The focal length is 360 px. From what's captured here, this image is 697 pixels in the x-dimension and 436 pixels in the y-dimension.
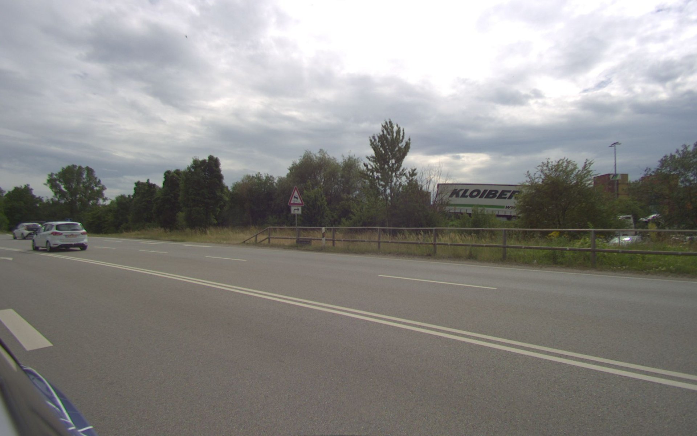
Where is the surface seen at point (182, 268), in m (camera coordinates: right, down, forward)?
(-5.25, 1.64, 11.80)

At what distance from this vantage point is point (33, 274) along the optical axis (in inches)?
422

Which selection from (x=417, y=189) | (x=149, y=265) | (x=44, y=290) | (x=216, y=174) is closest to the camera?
(x=44, y=290)

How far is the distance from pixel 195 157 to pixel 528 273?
1458 inches

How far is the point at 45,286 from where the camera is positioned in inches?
337

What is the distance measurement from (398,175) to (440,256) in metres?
14.1

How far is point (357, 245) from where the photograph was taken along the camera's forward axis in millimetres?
18456

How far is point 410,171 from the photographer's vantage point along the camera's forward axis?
28.8 meters

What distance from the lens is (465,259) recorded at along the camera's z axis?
13.1 metres

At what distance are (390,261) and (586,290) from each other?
6867 mm

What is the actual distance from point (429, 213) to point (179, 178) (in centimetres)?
3489

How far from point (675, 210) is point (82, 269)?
28.8 m

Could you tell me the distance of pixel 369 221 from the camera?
104 ft

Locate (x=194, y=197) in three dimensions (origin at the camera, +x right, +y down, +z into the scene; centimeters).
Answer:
(-1533, -196, 3743)

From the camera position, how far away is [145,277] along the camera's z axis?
9.99m

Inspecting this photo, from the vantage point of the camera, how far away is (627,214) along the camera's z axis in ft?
61.5

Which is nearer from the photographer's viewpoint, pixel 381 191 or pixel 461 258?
pixel 461 258

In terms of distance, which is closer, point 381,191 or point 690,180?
point 690,180

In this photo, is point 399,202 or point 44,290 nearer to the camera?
point 44,290

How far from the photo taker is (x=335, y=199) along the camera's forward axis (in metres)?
43.9

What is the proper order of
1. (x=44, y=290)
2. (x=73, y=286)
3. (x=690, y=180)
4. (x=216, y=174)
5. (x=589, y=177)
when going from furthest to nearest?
(x=216, y=174) → (x=589, y=177) → (x=690, y=180) → (x=73, y=286) → (x=44, y=290)

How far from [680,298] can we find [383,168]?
2325 centimetres

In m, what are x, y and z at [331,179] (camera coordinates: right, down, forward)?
(-1.37, -4.35, 43.51)
